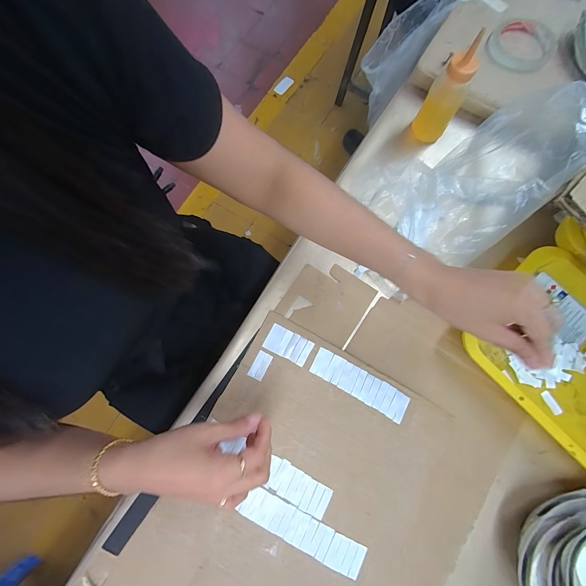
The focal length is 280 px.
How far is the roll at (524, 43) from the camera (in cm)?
44.8
